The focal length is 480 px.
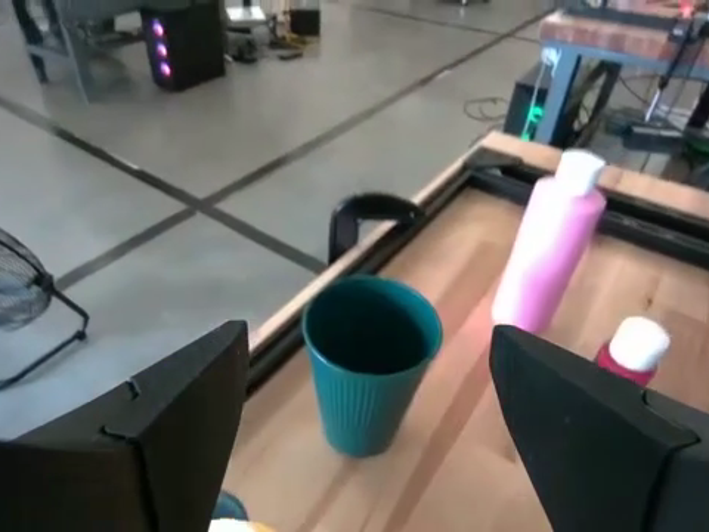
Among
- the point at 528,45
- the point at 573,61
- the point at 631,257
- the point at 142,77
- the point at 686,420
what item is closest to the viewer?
the point at 686,420

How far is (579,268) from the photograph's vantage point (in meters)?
0.51

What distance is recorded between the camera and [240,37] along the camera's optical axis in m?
3.92

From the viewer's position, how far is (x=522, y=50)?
4279 mm

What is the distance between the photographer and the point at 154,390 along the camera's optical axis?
70mm

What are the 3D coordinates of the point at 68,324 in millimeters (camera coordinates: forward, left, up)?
(1522, 944, -193)

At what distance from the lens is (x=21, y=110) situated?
2.86m

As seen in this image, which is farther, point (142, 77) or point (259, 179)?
point (142, 77)

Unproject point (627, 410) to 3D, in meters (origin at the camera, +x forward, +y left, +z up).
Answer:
(0.068, -0.038, -0.020)

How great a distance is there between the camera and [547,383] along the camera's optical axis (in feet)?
0.28

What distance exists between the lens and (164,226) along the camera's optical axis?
2010 millimetres

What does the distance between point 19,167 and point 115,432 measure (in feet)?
9.38

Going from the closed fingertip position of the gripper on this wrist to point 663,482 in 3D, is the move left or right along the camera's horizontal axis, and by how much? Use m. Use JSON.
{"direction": "right", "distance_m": 0.034}

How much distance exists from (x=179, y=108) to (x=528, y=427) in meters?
3.32

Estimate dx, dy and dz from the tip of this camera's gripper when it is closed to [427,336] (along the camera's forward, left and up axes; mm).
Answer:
(187, -40, -23)

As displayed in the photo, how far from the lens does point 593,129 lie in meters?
2.33

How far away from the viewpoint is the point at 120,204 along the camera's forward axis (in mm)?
2124

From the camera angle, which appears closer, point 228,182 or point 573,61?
point 573,61

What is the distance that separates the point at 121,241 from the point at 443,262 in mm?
1753

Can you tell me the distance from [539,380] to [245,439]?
29.0cm

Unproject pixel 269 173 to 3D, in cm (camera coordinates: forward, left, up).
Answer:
(243.0, 43.6, 47.1)

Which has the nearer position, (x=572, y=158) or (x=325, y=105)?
(x=572, y=158)

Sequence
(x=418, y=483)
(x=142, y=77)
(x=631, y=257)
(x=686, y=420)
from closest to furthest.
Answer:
1. (x=686, y=420)
2. (x=418, y=483)
3. (x=631, y=257)
4. (x=142, y=77)

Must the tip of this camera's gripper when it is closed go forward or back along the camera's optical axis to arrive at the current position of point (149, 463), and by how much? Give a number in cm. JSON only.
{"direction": "back", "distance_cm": 5.1}

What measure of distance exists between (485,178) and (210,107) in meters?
2.85

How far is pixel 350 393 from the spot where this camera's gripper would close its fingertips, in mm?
167

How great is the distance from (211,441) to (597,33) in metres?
1.60
